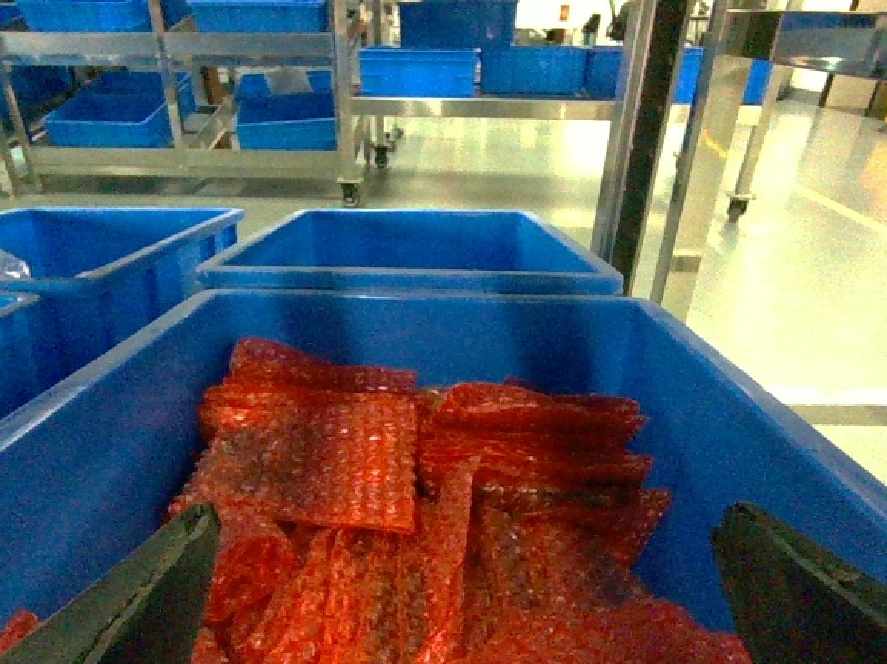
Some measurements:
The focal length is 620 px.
**Question:** 8.8 cm forward along the gripper axis — would that still leave it short of the large blue bin at <34, 480>? True or false?
**Answer:** True

**Question:** The gripper needs to line up with the large blue bin at <34, 480>; what side-to-side move does that take? No need to be exact.
**Answer:** 17 cm to the left

